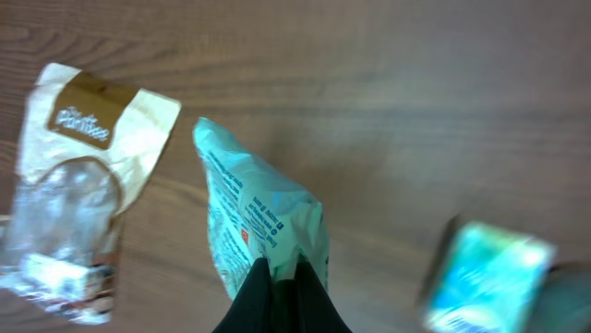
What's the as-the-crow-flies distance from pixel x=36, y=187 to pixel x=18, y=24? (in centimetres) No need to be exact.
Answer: 19 centimetres
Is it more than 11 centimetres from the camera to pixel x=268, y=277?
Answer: no
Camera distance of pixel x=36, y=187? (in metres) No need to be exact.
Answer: 0.26 metres
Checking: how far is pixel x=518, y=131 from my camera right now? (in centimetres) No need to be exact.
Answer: 20 centimetres
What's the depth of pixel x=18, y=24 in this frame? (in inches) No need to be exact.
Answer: 13 inches
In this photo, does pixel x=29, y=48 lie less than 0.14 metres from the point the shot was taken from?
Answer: no
